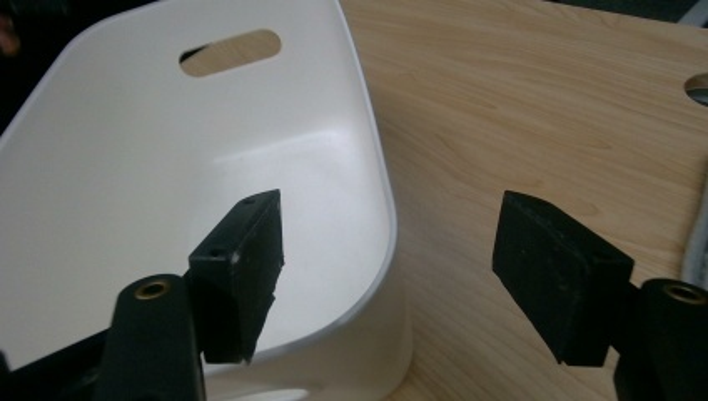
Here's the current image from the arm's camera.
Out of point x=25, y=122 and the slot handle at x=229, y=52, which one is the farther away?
slot handle at x=229, y=52
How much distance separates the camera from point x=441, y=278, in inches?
10
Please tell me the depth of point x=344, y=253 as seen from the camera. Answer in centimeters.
28
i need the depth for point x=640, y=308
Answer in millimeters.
65
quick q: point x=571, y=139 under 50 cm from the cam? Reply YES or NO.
YES
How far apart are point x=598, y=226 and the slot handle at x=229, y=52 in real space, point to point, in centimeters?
49
